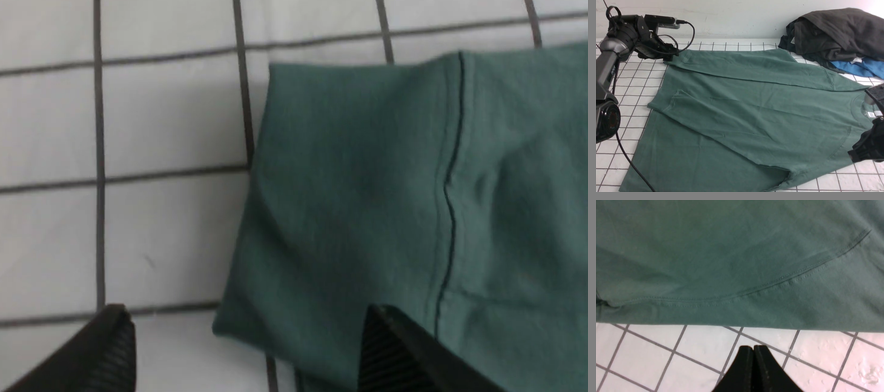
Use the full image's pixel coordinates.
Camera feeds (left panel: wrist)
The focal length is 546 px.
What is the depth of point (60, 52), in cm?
19.2
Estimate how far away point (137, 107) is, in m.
0.184
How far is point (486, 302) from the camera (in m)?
0.159
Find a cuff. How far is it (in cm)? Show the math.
Position in the image: (344, 194)
Edge pixels: (314, 376), (383, 66)
Size in pixels = √((383 - 314)² + (376 - 66)²) = 318 px
True size ≈ 10.1 cm
Depth = focal length · true size / size in pixels = 546 · 10.1 / 318 = 17.3 cm
